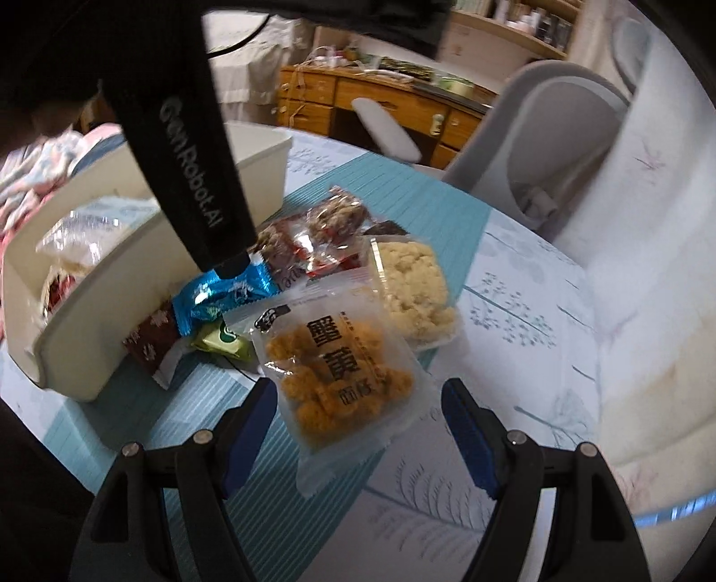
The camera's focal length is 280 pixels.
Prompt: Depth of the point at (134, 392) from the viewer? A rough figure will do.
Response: about 14 cm

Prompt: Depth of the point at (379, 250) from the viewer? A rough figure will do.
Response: about 21 cm

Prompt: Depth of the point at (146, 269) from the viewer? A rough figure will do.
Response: about 14 cm

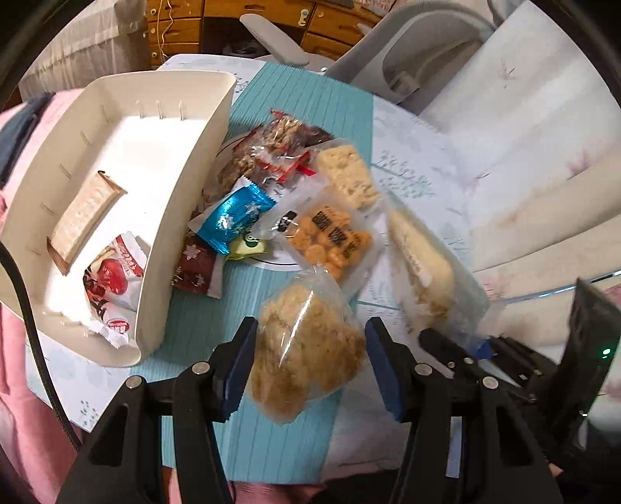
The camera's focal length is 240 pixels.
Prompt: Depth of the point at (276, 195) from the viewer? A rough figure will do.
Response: about 26 cm

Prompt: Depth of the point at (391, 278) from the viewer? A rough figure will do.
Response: about 28 cm

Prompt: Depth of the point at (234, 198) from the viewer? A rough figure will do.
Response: about 21 cm

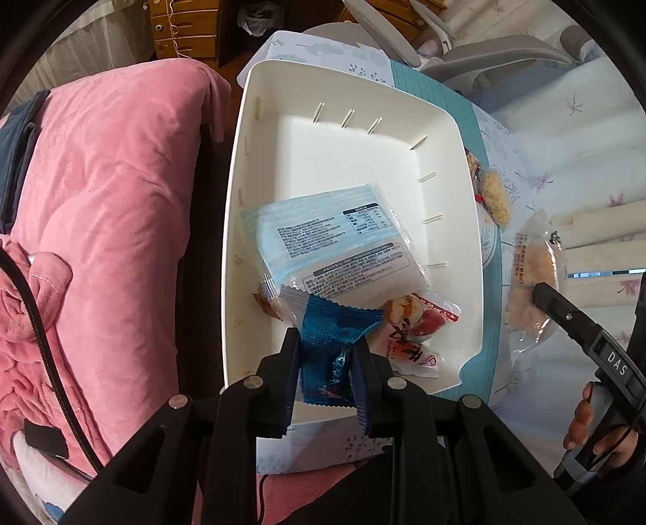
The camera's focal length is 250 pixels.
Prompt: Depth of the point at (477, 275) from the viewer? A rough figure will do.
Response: about 22 cm

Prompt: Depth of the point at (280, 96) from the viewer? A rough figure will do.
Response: about 21 cm

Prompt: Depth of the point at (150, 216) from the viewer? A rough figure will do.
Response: about 33 cm

